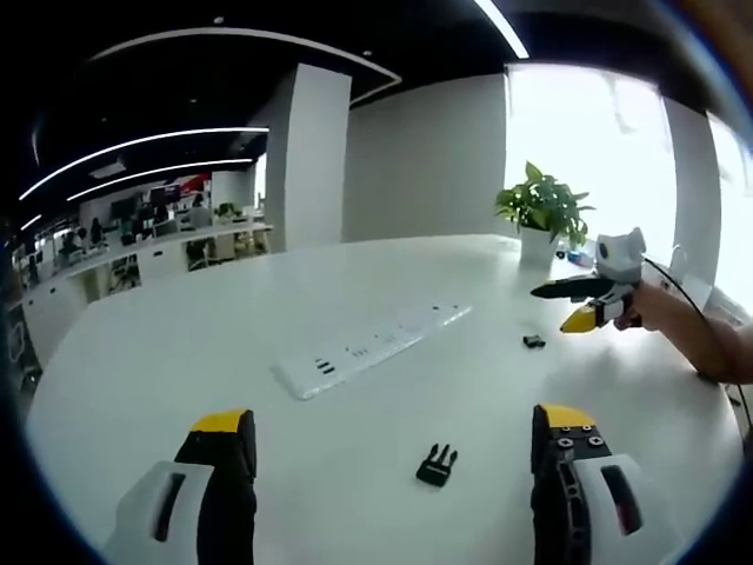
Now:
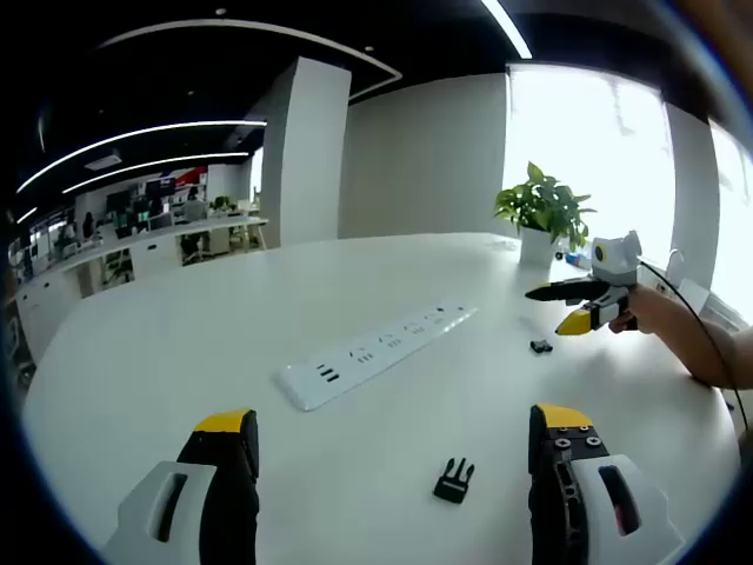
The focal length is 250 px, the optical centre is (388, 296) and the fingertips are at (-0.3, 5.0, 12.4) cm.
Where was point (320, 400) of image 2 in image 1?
[317, 390]
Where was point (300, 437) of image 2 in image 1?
[295, 423]
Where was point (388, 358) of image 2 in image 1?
[384, 352]
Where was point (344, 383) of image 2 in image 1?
[339, 375]
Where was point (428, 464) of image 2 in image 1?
[413, 449]
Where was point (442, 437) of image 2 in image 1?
[434, 426]
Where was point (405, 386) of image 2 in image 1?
[397, 378]
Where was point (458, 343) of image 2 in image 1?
[453, 338]
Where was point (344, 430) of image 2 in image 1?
[336, 417]
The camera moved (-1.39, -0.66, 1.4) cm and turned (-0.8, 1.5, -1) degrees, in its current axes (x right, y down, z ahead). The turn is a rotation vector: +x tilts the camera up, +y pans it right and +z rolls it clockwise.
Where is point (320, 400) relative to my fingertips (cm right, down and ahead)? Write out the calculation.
In image 1: (317, 390)
Lens distortion: too large to triangulate
Depth ≈ 18.4 cm
Right of the camera ≈ -5.5 cm
Down from the camera ≈ 8.4 cm
Offset = (right, down, depth) − fingertips = (-5.5, 8.4, 18.4) − (-0.3, 5.0, 12.4) = (-5.2, 3.4, 6.0) cm
Would closing now pinch that exact spot? no
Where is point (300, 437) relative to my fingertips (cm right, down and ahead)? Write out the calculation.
In image 1: (295, 423)
Lens distortion: too large to triangulate
Depth ≈ 14.7 cm
Right of the camera ≈ -6.1 cm
Down from the camera ≈ 9.9 cm
Offset = (right, down, depth) − fingertips = (-6.1, 9.9, 14.7) − (-0.3, 5.0, 12.4) = (-5.8, 4.9, 2.3) cm
Would closing now pinch that exact spot? no
